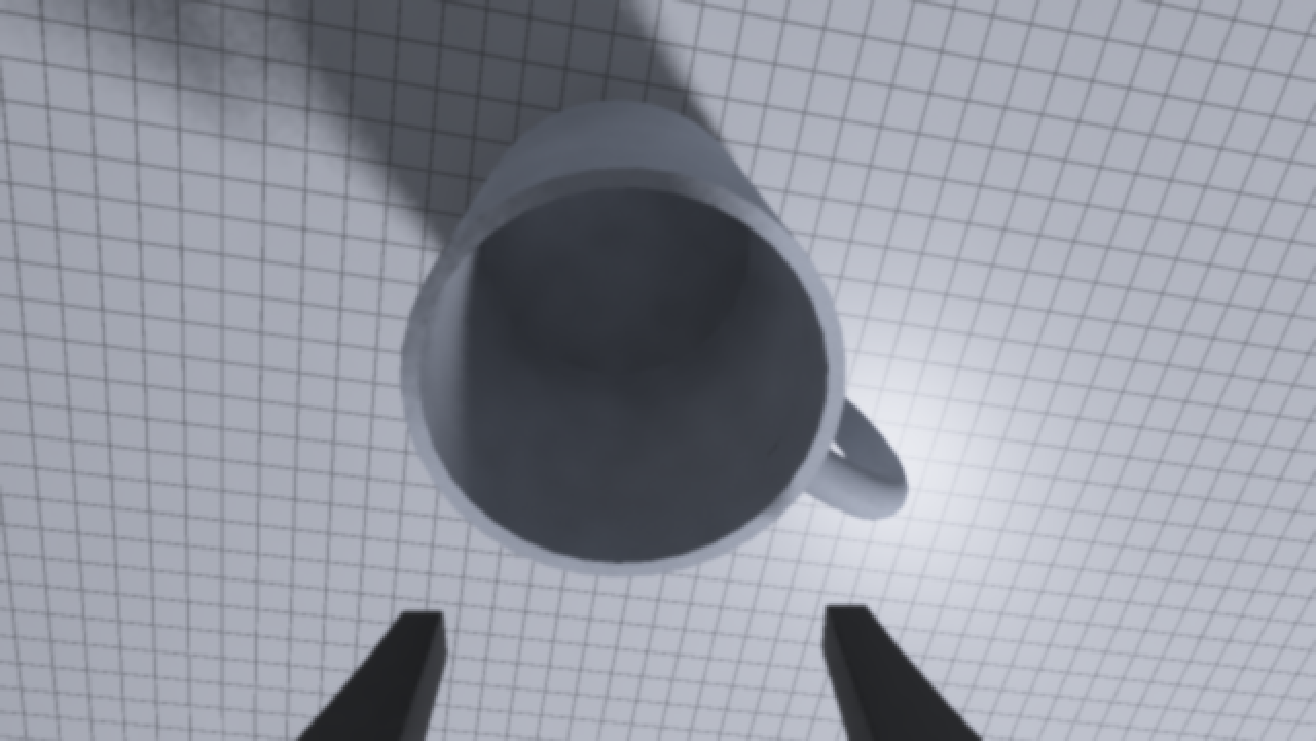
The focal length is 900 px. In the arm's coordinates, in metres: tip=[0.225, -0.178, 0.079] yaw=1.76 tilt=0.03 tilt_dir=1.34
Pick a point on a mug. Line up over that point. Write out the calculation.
Mug: at (632, 355)
Going straight down, the gripper lands at: (622, 367)
Error right in the image ≈ 0.002 m
Error up in the image ≈ 0.004 m
Image right, in the arm's axes = (cos(yaw), sin(yaw)) = (cos(1.76), sin(1.76)) = (-0.188, 0.982)
Image up, in the arm's axes = (-sin(yaw), cos(yaw)) = (-0.982, -0.188)
Move = error right * image right + error up * image up = 0.002 * (-0.188, 0.982) + 0.004 * (-0.982, -0.188) = (-0.004, 0.001) m
Goal = tip + move = (0.225, -0.178) + (-0.004, 0.001) = (0.221, -0.177) m
Length of the move = sqrt((-0.004)^2 + 0.001^2) = 0.004 m
Already lined up (within 0.02 m)? 0.004 < 0.02, so yes
